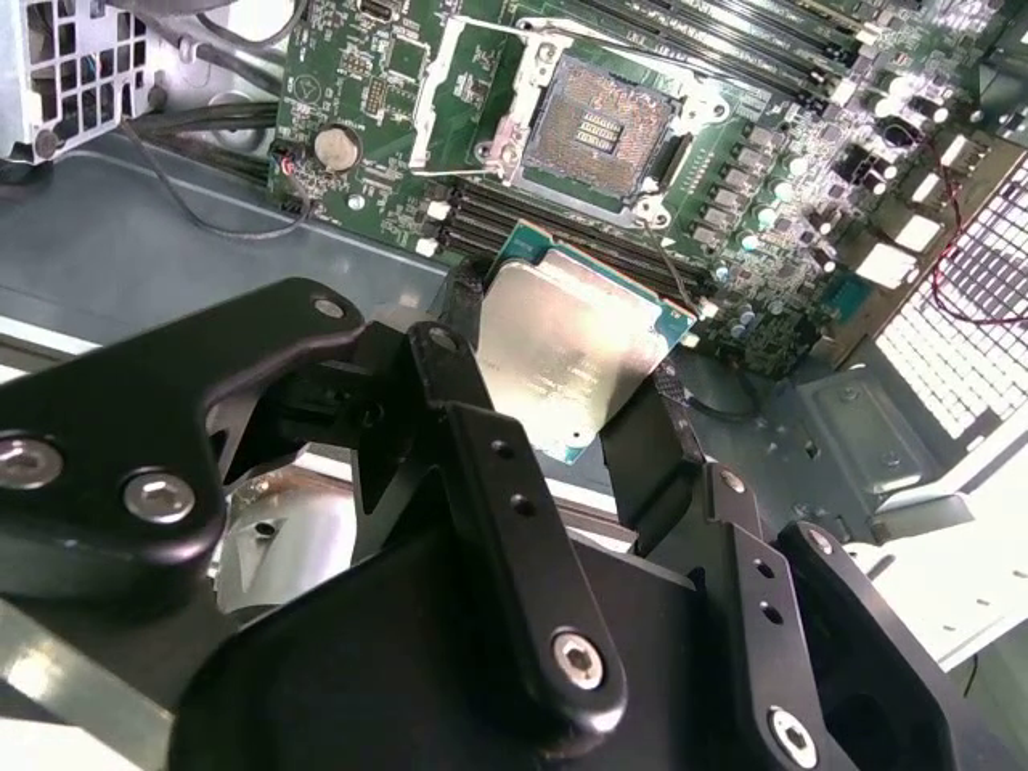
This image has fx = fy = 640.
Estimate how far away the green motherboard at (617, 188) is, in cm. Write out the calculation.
True size ≈ 30.6 cm
Edge pixels: (272, 188), (897, 188)
Size in the image = 897 - 272 = 625 px
Distance = focal length × true size / size in the image = 640 × 30.6 / 625 = 31.3 cm
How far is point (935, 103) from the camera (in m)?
0.280
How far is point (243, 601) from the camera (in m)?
0.405
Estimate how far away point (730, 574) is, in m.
0.092
